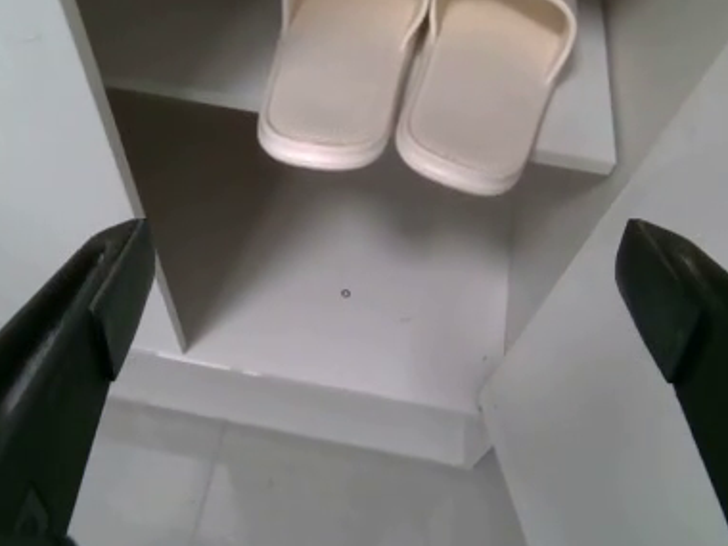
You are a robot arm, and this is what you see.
[request] need distance point (188, 37) to the cream foam slippers at (426, 64)
In centimetres, please. Round it.
[reply] 14 centimeters
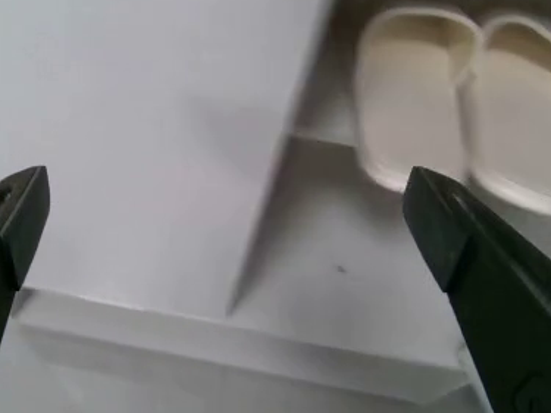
[request] need distance the cream slippers at (479, 97) to point (259, 407)
In centimetres, please. Round it.
[reply] 42 centimeters
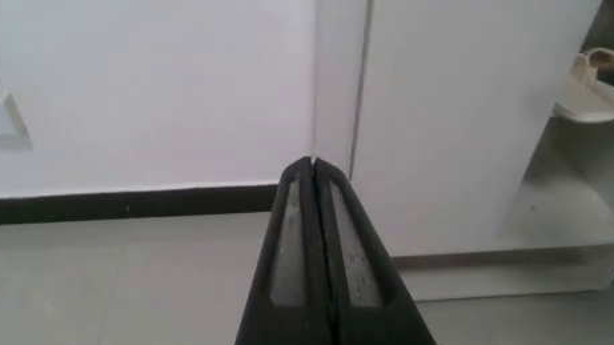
[request] need distance the floor at (92, 320) to point (612, 260)
In centimetres, please. Round it.
[reply] 96 centimeters
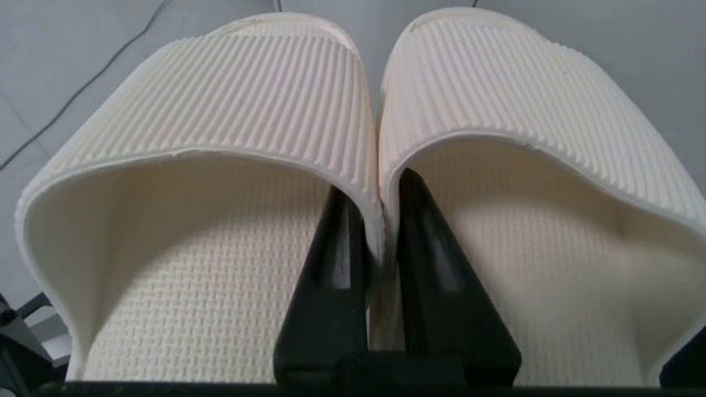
[request] need distance point (579, 34) to point (653, 107)
In centimetres, please. Round it.
[reply] 12 centimeters
